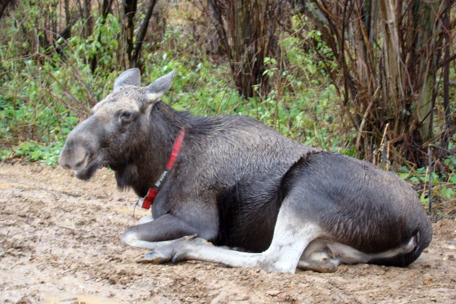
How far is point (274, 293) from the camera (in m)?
3.90
